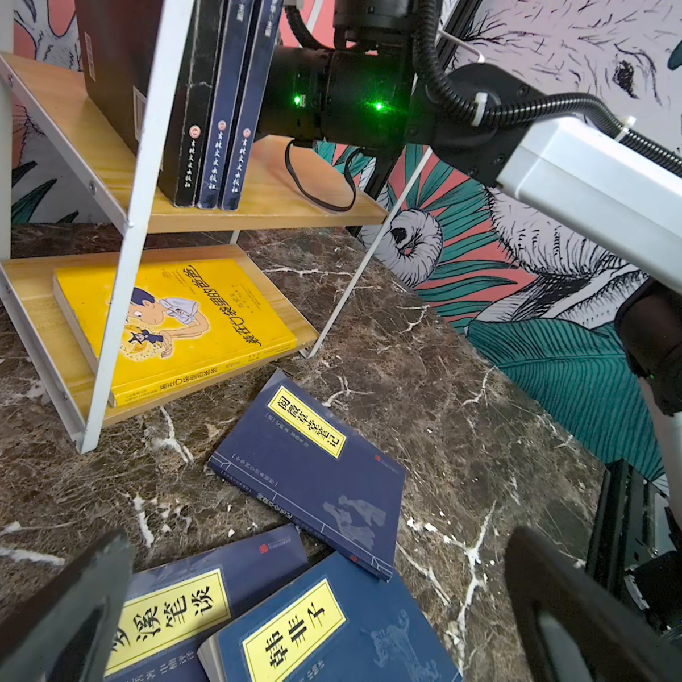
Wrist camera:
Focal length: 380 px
**The yellow book located at 202,323 lands on which side, right or left, if the image is flipped side-to-side?**
right

**Scanning upward from the bottom edge of the image, which of the yellow book located at 202,323 or the dark book located at 293,456 do you hit first?**
the dark book

**Does the right half of the photo contain more or less of the yellow book located at 202,323 than the left half?**
less

